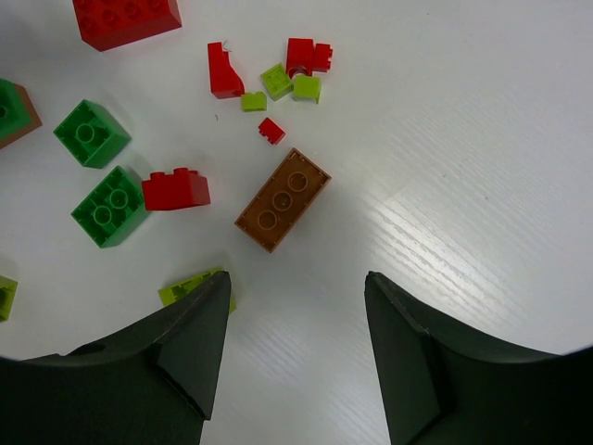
Input: Were this image turned on its side counterclockwise, would the green brick near (91, 134) be shown above or below the lime brick near (276, 81)?
Output: Below
Input: A puck slides from the green brick near (91, 134) horizontally toward the left border of the image. Will it go over the image's central vertical line?
Output: No
